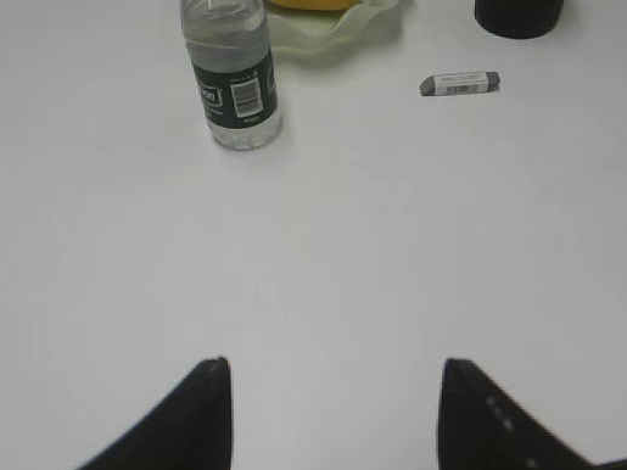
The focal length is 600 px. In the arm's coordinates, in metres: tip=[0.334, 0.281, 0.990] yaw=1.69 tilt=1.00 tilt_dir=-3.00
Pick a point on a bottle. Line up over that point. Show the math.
Bottle: at (224, 12)
Where the gripper would land: below the image
Gap right in the image ≈ -0.074 m
Gap up in the image ≈ 0.317 m
Image right, in the arm's axes = (cos(yaw), sin(yaw)) = (cos(1.69), sin(1.69)) = (-0.119, 0.993)
Image up, in the arm's axes = (-sin(yaw), cos(yaw)) = (-0.993, -0.119)
Move = gap right · image right + gap up · image up = -0.074 · (-0.119, 0.993) + 0.317 · (-0.993, -0.119) = (-0.306, -0.111) m
Target = tip + move = (0.334, 0.281) + (-0.306, -0.111) = (0.028, 0.170) m
Length of the move = √((-0.306)² + (-0.111)²) = 0.326 m
Lined up before the move (within 0.02 m)? 0.326 ≥ 0.02, so no
